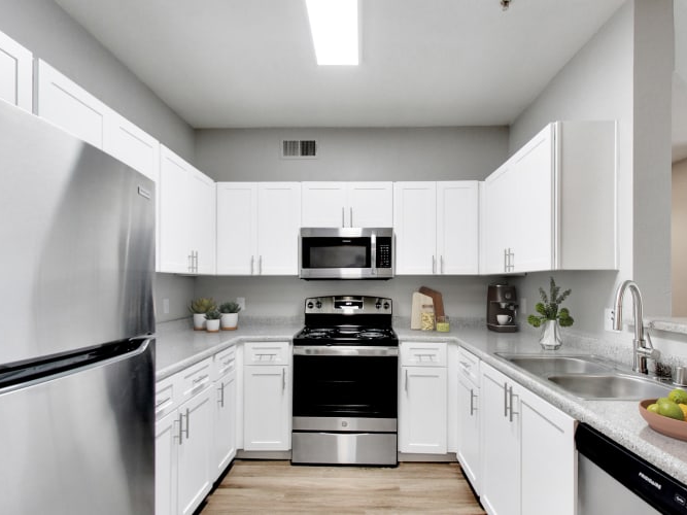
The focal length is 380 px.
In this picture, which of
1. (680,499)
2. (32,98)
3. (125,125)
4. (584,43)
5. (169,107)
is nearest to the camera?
(680,499)

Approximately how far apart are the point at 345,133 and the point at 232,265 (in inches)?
63.4

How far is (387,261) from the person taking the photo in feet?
10.3

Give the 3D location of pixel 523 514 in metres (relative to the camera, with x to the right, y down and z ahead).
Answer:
(0.80, 1.13, 1.66)

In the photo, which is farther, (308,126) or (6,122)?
(308,126)

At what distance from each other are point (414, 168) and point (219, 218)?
1835mm

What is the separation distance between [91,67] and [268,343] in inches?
81.8

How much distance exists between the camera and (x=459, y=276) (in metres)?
3.52

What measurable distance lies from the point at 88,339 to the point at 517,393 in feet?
5.58

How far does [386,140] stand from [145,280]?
9.59 feet

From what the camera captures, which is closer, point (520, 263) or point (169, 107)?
point (520, 263)

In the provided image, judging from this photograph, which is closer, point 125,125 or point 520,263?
point 125,125

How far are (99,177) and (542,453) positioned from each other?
69.4 inches

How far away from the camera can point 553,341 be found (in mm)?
2267

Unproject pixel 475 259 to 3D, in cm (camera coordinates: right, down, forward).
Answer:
(112, 1, 320)

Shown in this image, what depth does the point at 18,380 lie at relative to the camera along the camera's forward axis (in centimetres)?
68

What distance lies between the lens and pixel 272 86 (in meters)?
2.82

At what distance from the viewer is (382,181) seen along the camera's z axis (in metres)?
3.38

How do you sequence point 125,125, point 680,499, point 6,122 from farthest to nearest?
1. point 125,125
2. point 680,499
3. point 6,122

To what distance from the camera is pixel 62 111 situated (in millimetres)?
1390

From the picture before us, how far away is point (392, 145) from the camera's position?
3.58 meters

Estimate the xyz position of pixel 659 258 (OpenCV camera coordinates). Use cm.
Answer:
(157, 0, 186)

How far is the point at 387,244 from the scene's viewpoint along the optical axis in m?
3.15
